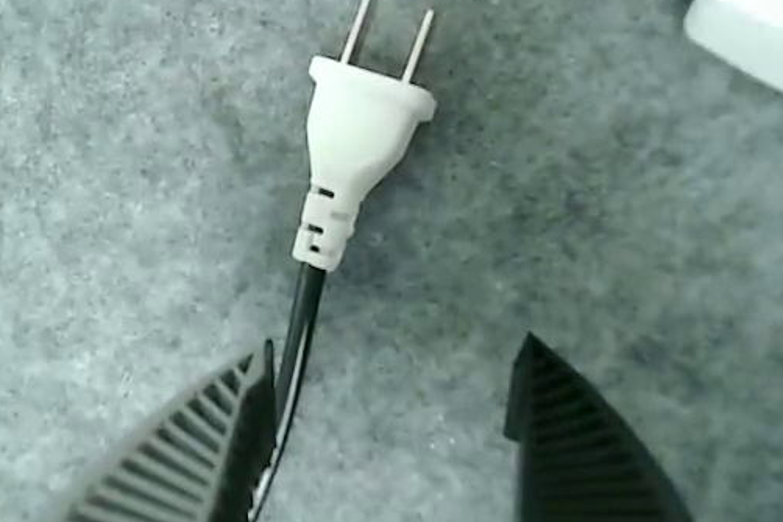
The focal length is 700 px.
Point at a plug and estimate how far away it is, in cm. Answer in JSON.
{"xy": [364, 117], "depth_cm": 13.1}
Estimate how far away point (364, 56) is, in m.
0.143
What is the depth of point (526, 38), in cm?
13.6
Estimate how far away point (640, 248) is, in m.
0.133
